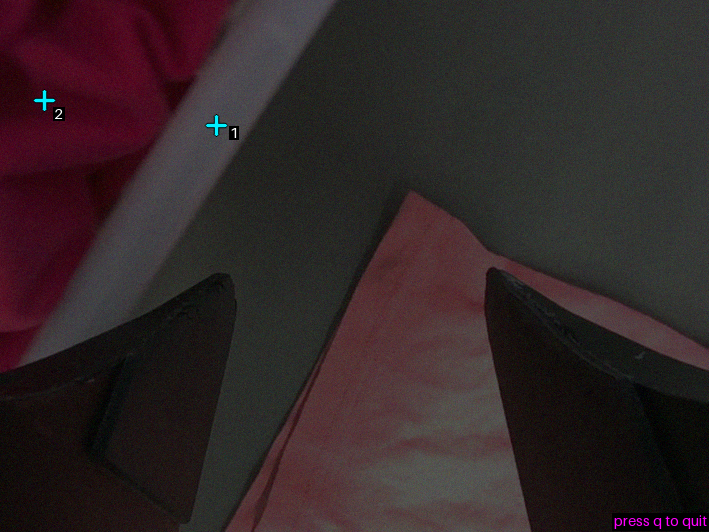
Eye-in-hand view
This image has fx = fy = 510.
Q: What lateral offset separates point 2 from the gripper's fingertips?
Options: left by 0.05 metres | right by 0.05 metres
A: left by 0.05 metres
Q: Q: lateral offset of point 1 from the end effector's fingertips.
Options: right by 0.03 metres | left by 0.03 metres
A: left by 0.03 metres
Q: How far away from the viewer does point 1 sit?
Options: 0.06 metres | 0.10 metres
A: 0.10 metres
